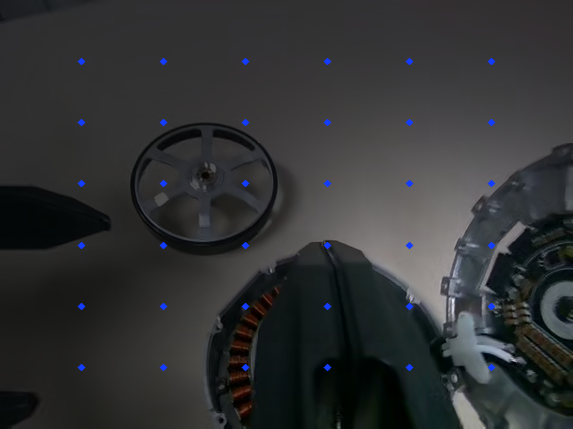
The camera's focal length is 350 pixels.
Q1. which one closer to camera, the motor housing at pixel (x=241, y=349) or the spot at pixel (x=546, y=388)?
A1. spot at pixel (x=546, y=388)

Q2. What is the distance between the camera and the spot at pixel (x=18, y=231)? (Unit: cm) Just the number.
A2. 13.8

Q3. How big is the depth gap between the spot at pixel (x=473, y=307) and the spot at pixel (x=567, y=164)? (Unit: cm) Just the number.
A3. 2.6

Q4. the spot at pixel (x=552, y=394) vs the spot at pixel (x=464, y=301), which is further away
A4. spot at pixel (x=464, y=301)

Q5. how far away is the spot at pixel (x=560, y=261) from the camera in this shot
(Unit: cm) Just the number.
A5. 10.4

